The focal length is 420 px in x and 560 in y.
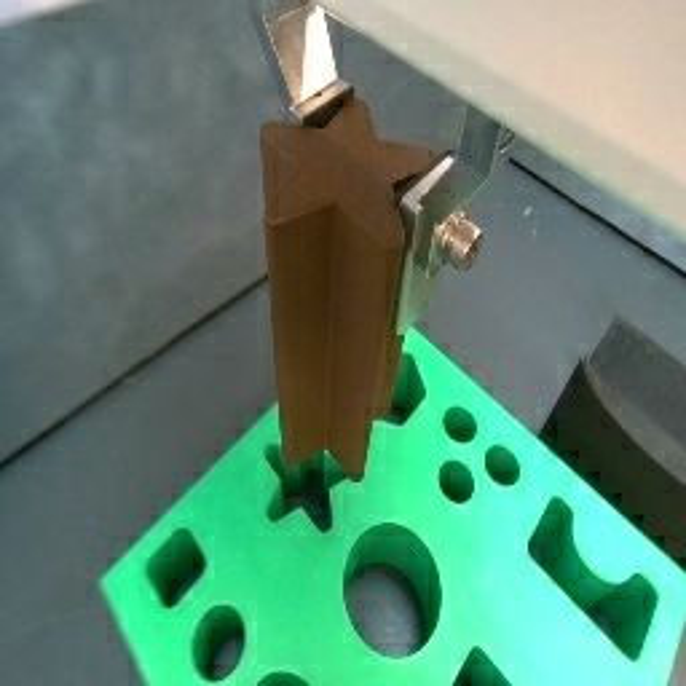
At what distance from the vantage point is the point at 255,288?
15.96 inches

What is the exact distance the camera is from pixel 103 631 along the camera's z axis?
0.833ft

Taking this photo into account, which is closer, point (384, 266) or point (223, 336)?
point (384, 266)

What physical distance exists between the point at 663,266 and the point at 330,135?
1.508 ft

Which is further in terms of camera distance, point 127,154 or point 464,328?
point 464,328

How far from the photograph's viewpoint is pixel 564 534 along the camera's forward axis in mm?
252

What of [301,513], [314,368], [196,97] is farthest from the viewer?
[196,97]

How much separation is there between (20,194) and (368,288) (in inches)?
12.13

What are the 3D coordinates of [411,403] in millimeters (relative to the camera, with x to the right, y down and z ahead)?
(58, 33, 320)

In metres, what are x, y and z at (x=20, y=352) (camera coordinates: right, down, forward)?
(-0.231, 0.004, 0.305)

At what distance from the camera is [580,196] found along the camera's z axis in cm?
49.1

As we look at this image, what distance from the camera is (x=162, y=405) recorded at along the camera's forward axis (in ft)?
1.103

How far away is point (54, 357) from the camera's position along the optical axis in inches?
12.51

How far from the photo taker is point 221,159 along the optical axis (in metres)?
0.380

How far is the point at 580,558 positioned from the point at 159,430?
0.959 ft

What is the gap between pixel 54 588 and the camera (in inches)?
10.46

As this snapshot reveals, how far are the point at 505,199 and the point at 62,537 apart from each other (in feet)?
1.614

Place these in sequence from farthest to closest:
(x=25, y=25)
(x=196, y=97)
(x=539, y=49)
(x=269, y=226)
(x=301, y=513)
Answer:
1. (x=196, y=97)
2. (x=25, y=25)
3. (x=301, y=513)
4. (x=269, y=226)
5. (x=539, y=49)

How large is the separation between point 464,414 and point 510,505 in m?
0.053

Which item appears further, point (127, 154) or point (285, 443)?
point (127, 154)

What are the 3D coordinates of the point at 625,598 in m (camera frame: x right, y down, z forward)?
(0.170, 0.111, 0.243)

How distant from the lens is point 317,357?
147 millimetres

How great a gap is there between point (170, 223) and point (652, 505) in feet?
1.289
